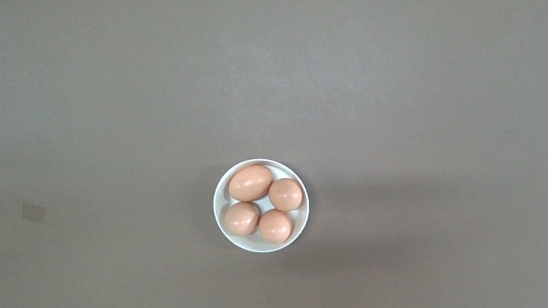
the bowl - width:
12.1 cm
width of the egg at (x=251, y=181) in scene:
5.4 cm
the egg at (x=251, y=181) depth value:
49.0 cm
